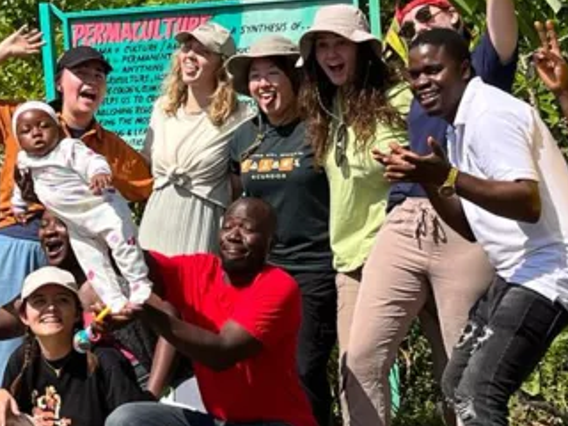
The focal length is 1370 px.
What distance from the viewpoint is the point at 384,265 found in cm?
485

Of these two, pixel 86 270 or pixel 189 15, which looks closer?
pixel 86 270

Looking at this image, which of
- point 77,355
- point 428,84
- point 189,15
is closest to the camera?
point 428,84

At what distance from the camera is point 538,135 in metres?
4.20

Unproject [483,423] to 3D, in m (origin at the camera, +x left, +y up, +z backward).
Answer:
(-0.59, -0.63, -4.08)

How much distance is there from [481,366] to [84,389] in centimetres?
157

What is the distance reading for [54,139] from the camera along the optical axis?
16.3 ft

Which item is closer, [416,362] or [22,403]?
[22,403]

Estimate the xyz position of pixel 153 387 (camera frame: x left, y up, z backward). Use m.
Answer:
(0.49, -0.66, -5.14)

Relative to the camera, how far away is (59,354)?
4994 millimetres

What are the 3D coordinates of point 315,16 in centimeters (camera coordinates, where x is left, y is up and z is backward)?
(-13, 80, -561)

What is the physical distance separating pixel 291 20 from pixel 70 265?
5.53 feet

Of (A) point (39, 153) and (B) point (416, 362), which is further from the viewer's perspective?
(B) point (416, 362)

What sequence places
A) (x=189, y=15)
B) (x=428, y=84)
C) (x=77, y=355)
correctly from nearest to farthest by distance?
(x=428, y=84), (x=77, y=355), (x=189, y=15)

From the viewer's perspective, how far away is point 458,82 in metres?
4.24

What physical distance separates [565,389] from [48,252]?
2.34 metres

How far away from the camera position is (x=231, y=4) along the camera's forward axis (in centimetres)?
618

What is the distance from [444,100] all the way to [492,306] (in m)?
0.65

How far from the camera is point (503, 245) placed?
4.20m

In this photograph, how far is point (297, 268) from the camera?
212 inches

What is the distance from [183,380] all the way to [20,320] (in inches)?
27.3

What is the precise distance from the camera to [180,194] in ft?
18.3

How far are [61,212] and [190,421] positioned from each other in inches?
34.7
